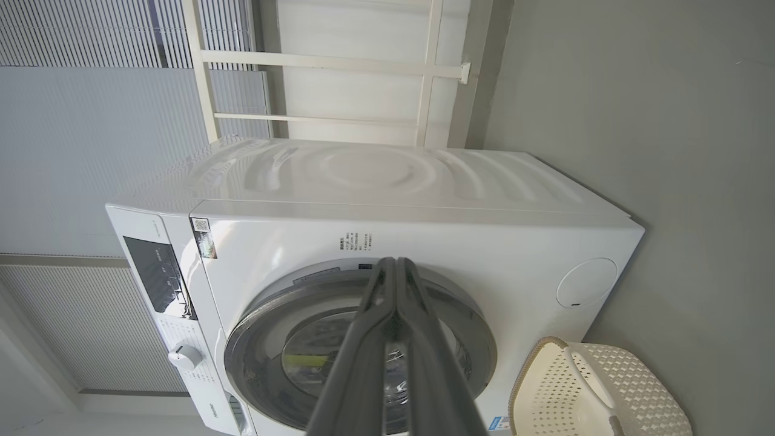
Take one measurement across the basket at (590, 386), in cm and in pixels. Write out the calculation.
Physical size ≈ 24.6 cm
Edges: (514, 386), (663, 386)
Apparent size = 663 − 514 = 149 px
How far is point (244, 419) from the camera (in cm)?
63.0
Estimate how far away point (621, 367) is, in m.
0.41
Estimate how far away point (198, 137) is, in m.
1.16
